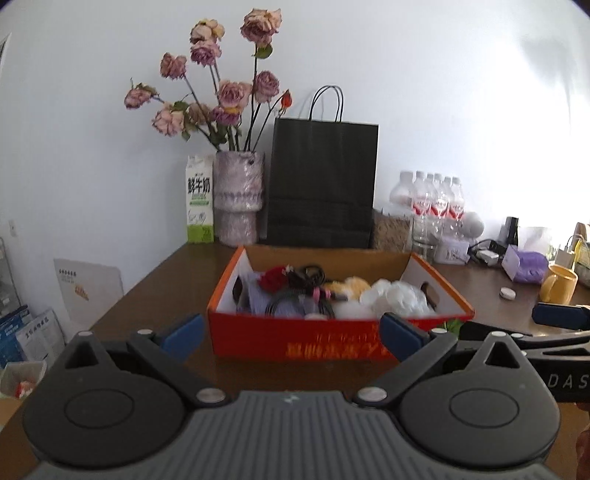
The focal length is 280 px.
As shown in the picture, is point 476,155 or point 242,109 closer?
point 242,109

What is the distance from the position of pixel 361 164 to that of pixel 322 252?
0.865 ft

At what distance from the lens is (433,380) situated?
0.06m

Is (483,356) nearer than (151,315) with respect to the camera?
Yes

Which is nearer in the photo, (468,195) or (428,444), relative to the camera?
(428,444)

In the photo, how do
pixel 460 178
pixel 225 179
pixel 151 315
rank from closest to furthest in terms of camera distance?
pixel 151 315 < pixel 225 179 < pixel 460 178

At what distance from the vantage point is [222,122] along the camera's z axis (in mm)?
538

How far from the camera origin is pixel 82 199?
805 mm

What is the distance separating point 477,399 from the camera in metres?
0.05

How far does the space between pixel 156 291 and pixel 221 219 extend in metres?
0.30

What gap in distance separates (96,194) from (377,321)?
39.01 inches

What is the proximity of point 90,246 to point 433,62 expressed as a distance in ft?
4.45

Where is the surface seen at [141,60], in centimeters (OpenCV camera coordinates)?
(-48.8, -60.4, 64.0)

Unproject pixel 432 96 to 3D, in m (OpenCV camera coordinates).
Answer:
(0.415, -0.442, 0.648)

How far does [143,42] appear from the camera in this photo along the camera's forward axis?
2.016ft

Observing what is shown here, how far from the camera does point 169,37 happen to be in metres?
0.61

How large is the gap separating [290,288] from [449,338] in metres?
0.28

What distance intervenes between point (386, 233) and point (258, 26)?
0.56m

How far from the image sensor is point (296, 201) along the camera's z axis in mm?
668

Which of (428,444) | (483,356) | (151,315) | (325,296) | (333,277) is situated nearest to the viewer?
(428,444)

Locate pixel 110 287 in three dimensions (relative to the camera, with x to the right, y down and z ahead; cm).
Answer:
(-72.2, 16.2, 91.0)

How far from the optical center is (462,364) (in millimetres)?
78

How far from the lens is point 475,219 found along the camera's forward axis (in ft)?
2.29
